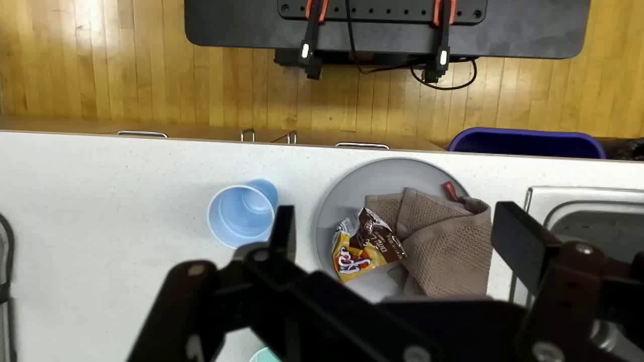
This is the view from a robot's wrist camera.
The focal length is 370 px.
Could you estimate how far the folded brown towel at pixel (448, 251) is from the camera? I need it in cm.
53 cm
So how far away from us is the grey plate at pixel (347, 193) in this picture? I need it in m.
0.59 m
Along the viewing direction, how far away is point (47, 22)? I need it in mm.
1432 mm
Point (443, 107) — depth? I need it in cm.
139 cm
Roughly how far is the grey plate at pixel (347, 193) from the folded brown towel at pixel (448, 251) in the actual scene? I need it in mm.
174 mm
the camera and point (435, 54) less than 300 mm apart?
no
